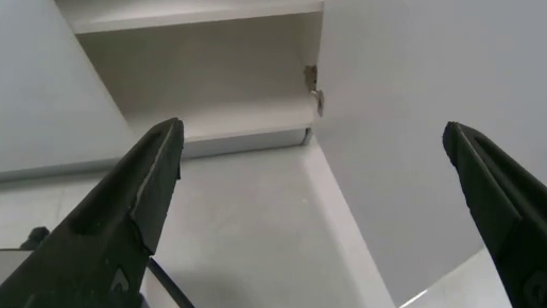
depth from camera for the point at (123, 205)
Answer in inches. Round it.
3
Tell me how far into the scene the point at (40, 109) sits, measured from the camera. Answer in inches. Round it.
24
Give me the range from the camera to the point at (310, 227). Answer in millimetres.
723
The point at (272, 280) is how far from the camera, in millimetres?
678
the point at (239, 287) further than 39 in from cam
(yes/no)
No.
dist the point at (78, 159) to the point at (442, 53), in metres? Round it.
0.72
